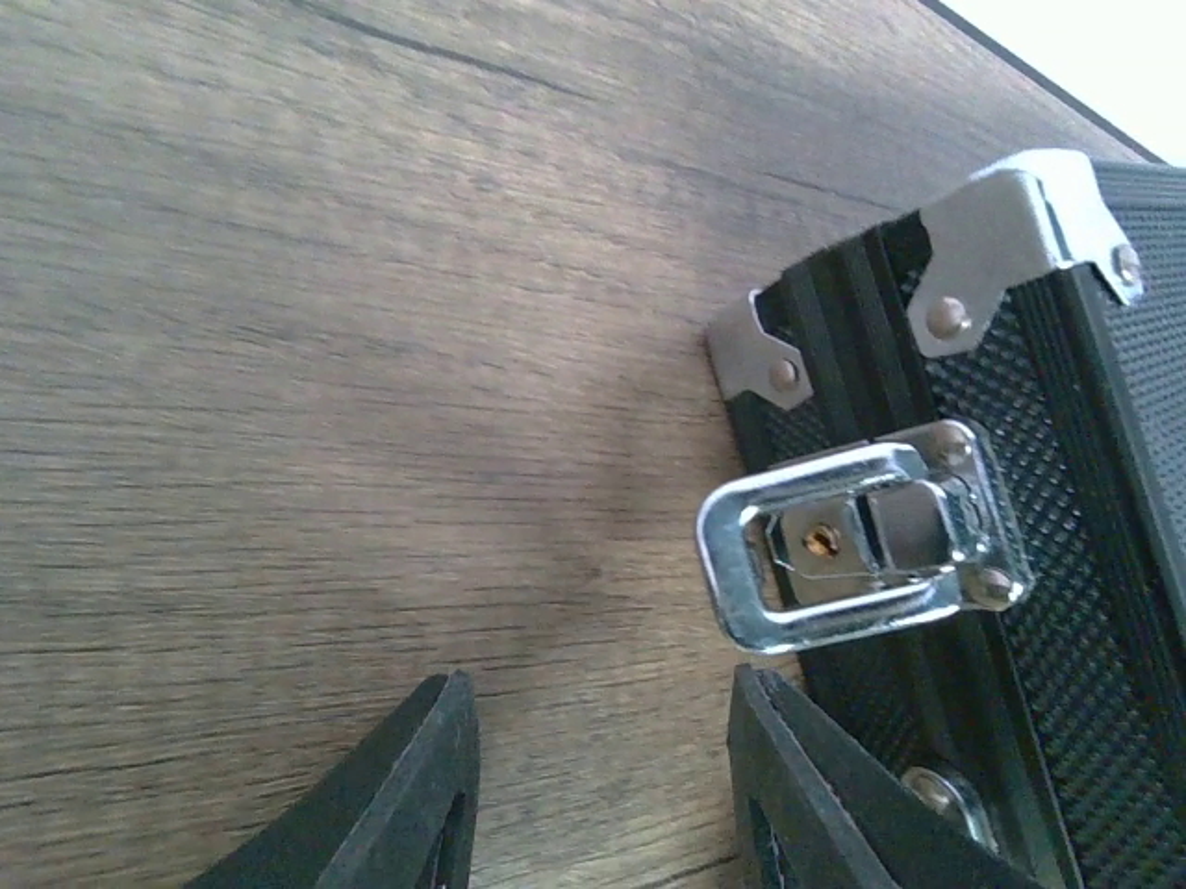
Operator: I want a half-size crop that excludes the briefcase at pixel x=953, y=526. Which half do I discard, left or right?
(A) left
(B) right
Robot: B
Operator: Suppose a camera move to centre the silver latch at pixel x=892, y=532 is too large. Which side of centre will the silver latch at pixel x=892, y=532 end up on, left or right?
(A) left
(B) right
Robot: A
